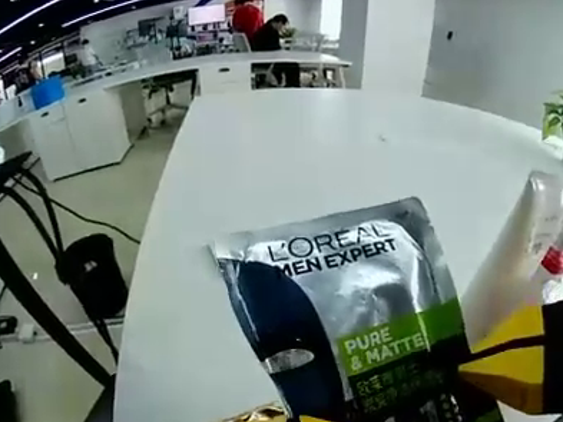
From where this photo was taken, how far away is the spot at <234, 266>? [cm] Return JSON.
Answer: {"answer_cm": 13.8}
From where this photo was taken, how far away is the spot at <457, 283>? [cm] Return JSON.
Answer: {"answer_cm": 28.9}
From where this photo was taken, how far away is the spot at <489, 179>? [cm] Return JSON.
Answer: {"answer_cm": 52.6}
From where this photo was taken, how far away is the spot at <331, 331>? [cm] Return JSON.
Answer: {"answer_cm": 12.3}
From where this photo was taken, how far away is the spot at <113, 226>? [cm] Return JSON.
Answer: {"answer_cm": 166.2}
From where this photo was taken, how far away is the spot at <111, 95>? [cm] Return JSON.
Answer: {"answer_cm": 212.7}
